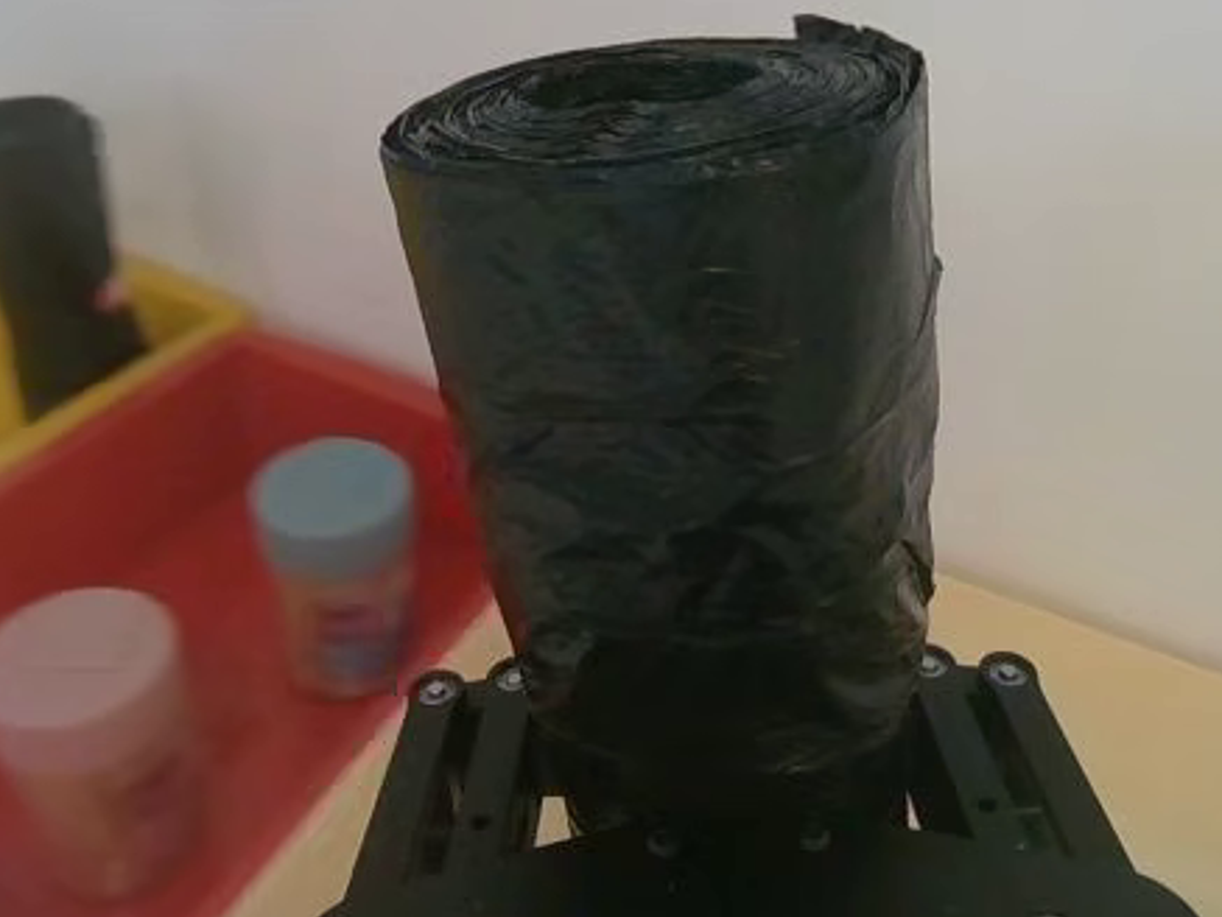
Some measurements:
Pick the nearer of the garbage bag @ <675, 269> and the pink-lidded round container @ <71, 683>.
the garbage bag
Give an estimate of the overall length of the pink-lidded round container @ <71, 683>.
8.7 cm
